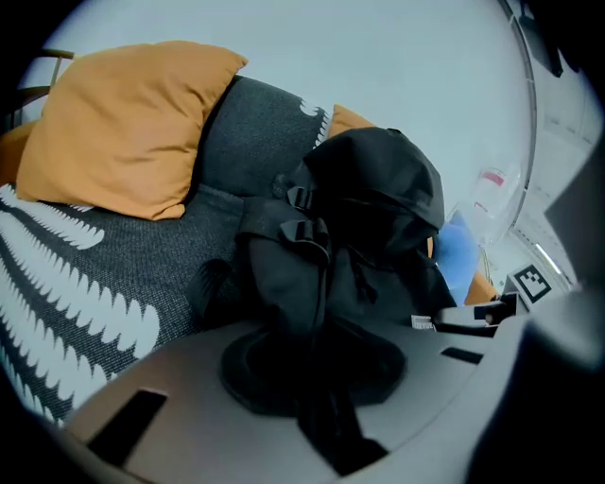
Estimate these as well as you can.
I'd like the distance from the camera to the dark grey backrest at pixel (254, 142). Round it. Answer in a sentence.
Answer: The dark grey backrest at pixel (254, 142) sits 27 cm from the camera.
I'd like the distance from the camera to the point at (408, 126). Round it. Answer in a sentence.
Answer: The point at (408, 126) sits 36 cm from the camera.
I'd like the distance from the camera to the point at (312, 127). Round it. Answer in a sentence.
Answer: The point at (312, 127) sits 29 cm from the camera.
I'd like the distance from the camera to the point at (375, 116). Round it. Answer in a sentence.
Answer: The point at (375, 116) sits 34 cm from the camera.
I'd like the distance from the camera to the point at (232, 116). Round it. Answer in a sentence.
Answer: The point at (232, 116) sits 23 cm from the camera.
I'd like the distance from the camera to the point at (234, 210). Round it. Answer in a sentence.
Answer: The point at (234, 210) sits 29 cm from the camera.
